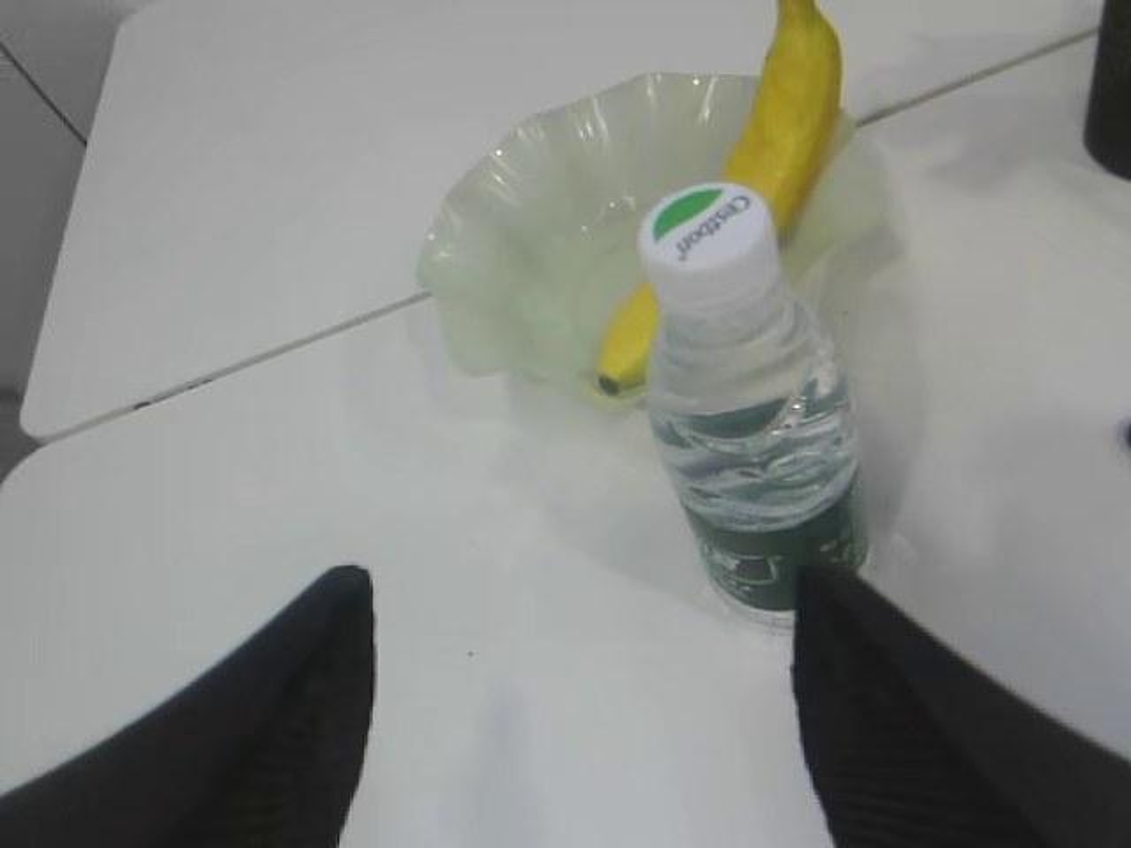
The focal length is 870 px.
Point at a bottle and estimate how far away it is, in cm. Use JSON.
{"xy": [748, 387], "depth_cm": 22.6}
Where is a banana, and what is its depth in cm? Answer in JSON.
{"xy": [780, 151], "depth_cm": 39.8}
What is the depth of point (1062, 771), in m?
0.071
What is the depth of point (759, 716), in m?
0.307
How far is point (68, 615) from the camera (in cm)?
43.3
